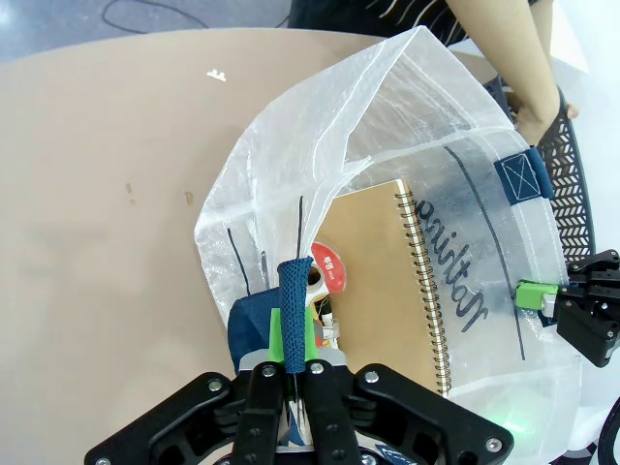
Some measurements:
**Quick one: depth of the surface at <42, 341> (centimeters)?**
25.9

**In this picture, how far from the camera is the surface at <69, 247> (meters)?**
0.279

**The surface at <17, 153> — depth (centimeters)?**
25.7

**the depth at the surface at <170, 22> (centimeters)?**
118.4

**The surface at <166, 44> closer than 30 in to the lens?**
Yes

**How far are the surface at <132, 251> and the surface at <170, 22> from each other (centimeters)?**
131.7

